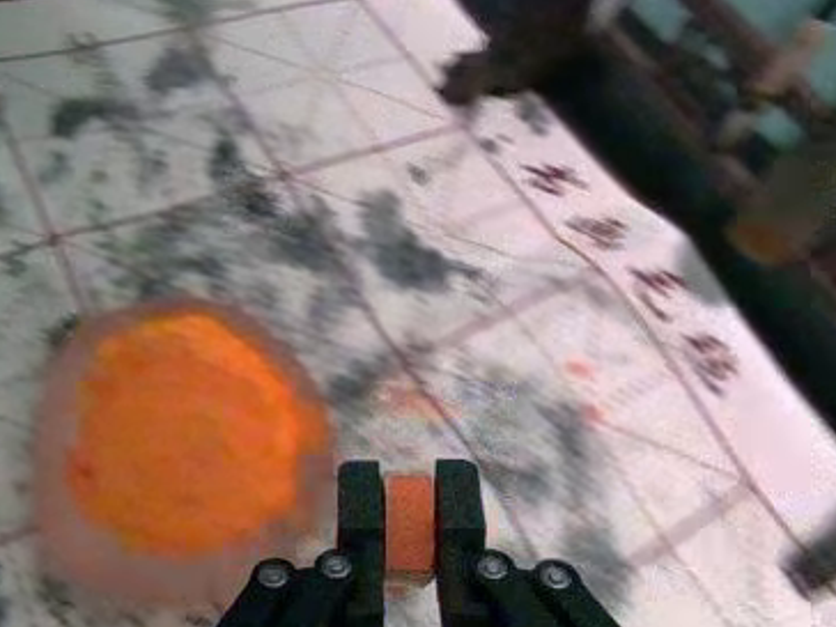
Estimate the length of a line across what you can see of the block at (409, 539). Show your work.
Physical size ≈ 1.7 cm
Edge pixels: (408, 473), (411, 581)
Size in pixels = √((411 - 408)² + (581 - 473)²) = 108 px
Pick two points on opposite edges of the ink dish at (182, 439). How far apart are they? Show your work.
Physical size ≈ 10.0 cm
Edge pixels: (178, 609), (189, 301)
Size in pixels = √((189 - 178)² + (609 - 301)²) = 308 px
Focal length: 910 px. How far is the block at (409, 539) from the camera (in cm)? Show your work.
Distance = focal length · physical size / size in pixels = 910 · 1.7 / 108 = 14.3 cm
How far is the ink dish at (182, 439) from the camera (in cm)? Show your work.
Distance = focal length · physical size / size in pixels = 910 · 10.0 / 308 = 29.5 cm
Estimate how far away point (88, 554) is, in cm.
25.8
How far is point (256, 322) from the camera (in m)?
0.317
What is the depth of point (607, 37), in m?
0.403
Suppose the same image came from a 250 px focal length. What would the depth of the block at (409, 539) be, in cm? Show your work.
Distance = focal length · physical size / size in pixels = 250 · 1.7 / 108 = 3.9 cm
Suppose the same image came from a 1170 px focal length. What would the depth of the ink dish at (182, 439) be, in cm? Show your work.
Distance = focal length · physical size / size in pixels = 1170 · 10.0 / 308 = 38.0 cm
